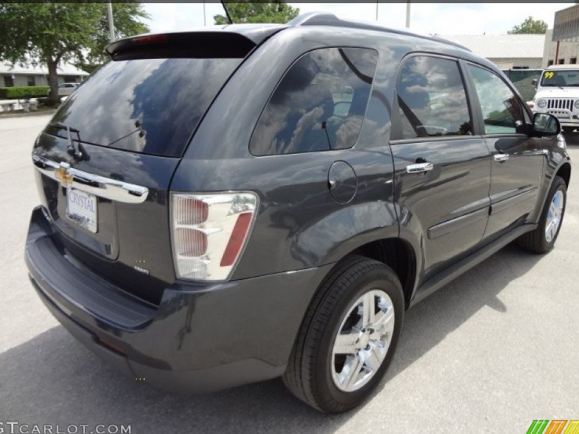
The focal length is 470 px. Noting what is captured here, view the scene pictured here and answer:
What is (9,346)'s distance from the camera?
2.96 metres

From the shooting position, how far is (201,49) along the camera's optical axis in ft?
7.04

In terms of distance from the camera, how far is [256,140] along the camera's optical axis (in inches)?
73.7

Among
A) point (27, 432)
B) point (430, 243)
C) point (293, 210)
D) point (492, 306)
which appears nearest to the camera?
point (293, 210)

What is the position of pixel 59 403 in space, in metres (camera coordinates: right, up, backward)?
(-1.19, -0.97, -2.45)

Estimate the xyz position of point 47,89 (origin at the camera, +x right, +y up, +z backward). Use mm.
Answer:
(-24866, 13077, -48811)

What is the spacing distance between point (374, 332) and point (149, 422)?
1.20 meters

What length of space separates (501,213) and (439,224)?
998mm

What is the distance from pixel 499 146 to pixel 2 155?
11.2 metres

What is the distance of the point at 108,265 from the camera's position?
214 cm

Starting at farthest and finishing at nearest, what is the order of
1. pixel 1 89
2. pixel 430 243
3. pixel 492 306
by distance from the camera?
1. pixel 1 89
2. pixel 492 306
3. pixel 430 243

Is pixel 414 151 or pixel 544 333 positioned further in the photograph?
pixel 544 333

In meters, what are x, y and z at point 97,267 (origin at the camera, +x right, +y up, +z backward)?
(-0.90, -0.24, -2.23)

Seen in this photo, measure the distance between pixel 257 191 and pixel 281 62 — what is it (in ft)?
1.96

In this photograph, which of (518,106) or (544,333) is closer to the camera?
(544,333)

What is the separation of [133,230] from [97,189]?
10.5 inches

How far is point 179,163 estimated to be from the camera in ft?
5.83

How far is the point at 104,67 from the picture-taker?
269 centimetres

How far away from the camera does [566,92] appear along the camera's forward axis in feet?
42.6

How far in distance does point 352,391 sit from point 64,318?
1430mm

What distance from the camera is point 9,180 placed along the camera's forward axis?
7.86m

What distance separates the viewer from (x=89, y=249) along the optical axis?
2.22 metres
